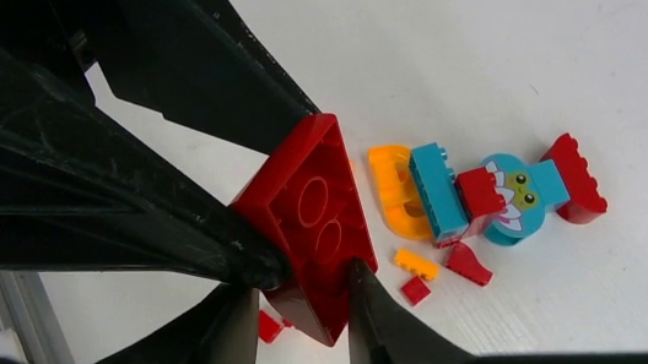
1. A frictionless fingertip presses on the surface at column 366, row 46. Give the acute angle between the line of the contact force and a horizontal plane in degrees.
90
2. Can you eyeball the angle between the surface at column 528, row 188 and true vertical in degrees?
88
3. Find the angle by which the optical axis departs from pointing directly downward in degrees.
20
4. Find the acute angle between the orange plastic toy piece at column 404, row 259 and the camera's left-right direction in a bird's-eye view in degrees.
27
